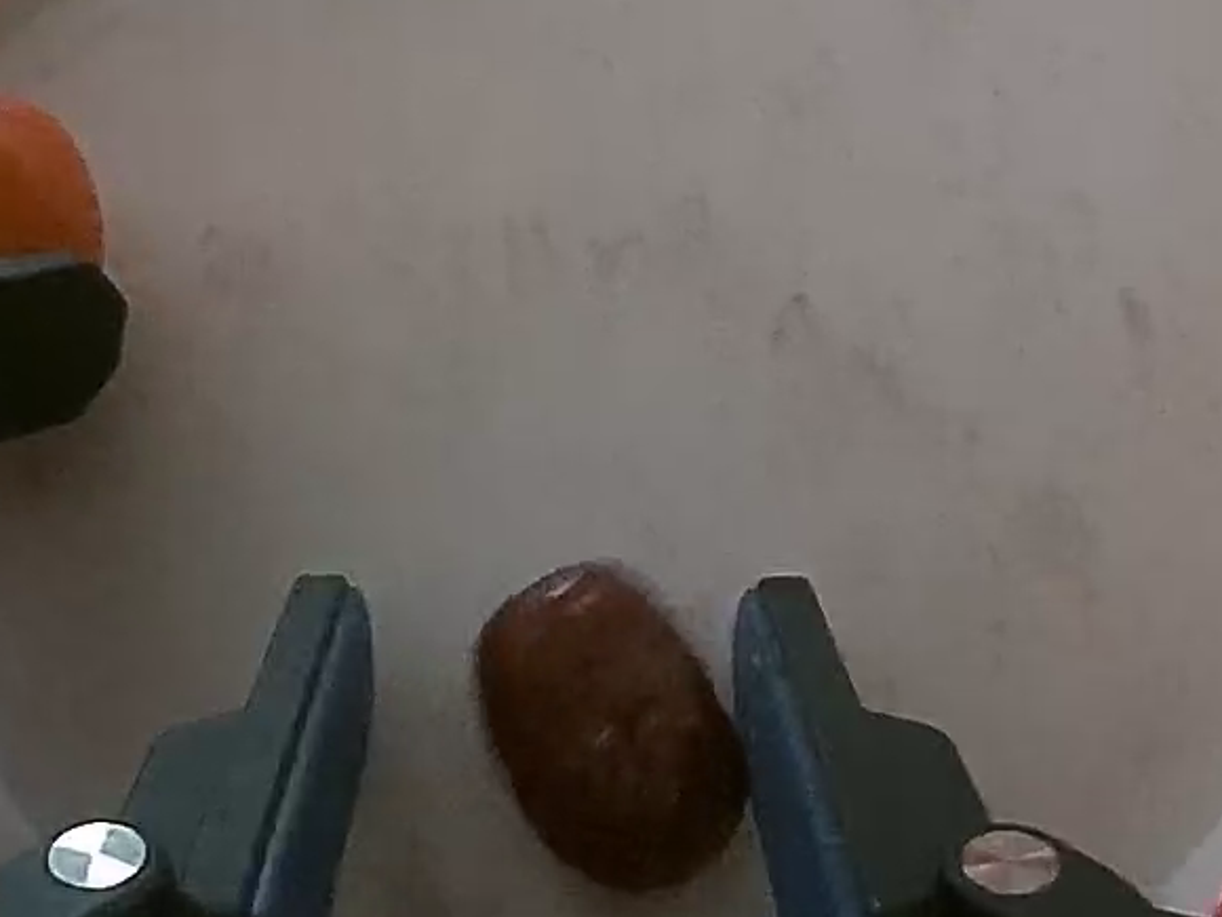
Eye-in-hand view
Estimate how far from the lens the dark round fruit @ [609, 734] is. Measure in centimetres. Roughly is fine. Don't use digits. Eleven centimetres.
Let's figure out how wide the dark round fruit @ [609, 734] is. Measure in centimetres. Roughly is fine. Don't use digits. Two centimetres.
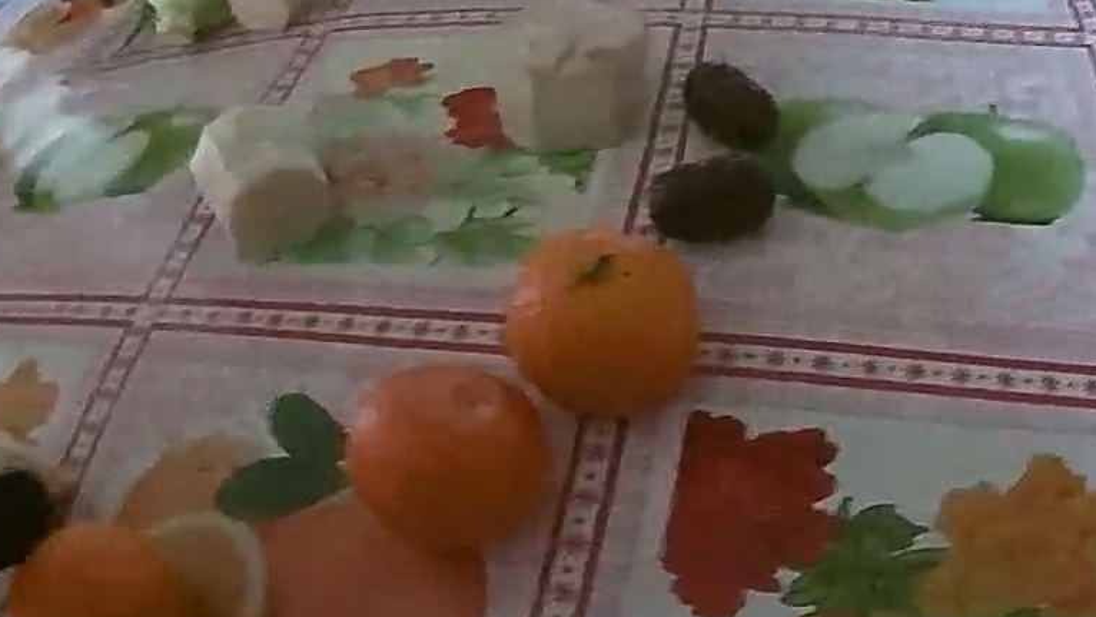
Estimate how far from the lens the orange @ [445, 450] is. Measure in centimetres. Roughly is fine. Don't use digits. Fourteen centimetres.
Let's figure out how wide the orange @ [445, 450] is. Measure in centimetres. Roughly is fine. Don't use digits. Four centimetres.
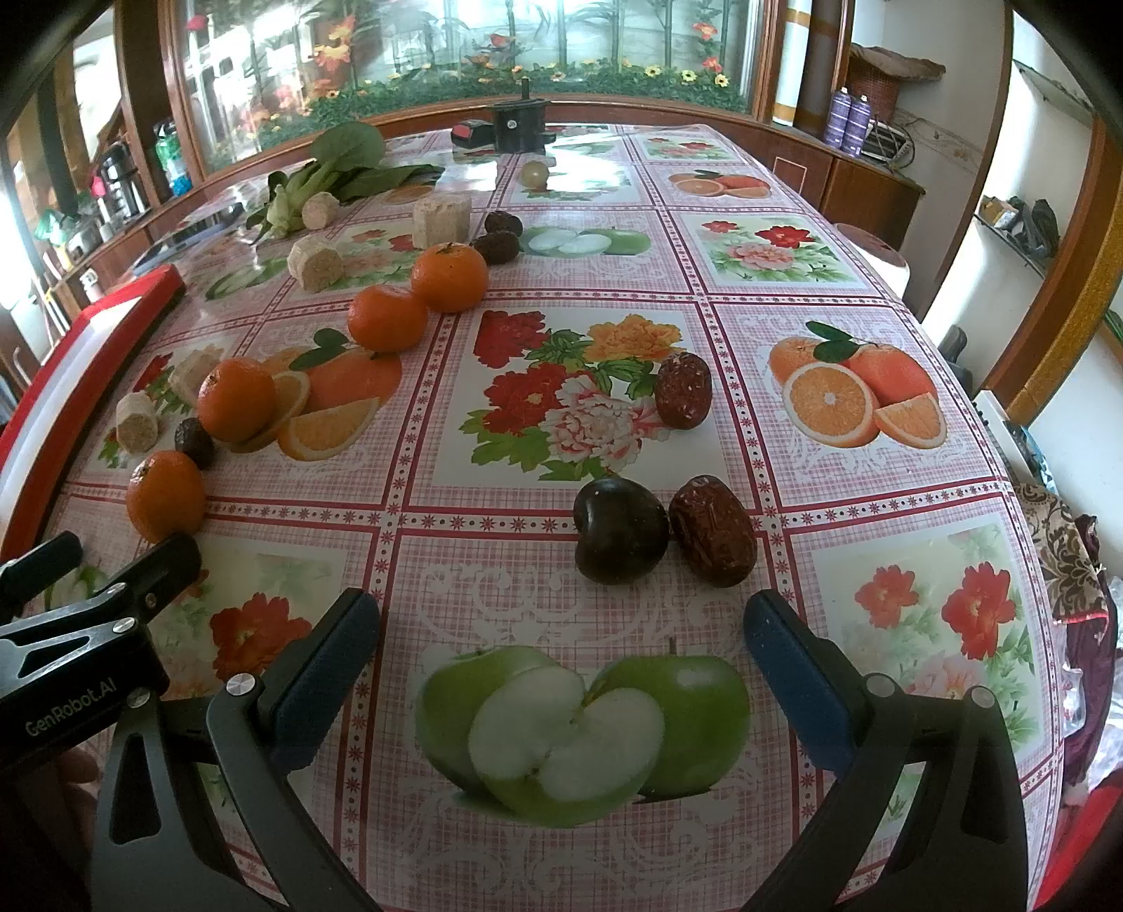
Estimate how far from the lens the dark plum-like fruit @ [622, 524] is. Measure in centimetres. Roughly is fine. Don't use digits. Eleven centimetres.
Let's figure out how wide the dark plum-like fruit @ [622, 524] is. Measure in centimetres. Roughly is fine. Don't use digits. Two centimetres.
